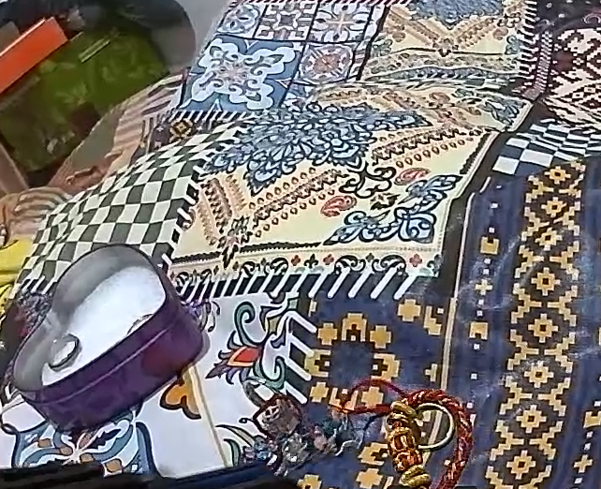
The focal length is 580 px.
I want to know how far point (270,40) is from the camera.
Its depth is about 669 mm.

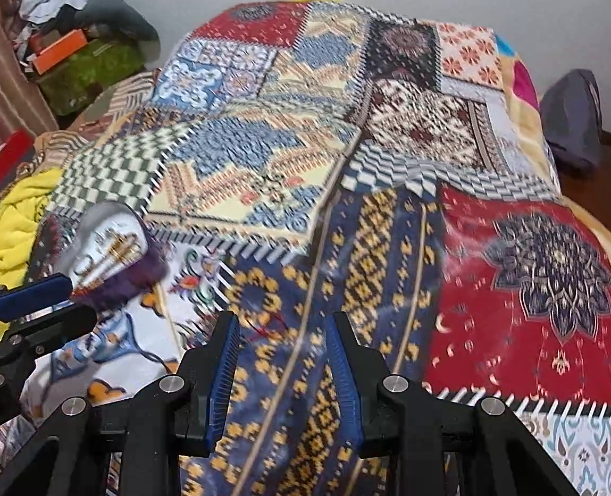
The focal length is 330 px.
I want to know how far point (64,28) is from the camera.
Its depth is about 957 mm.

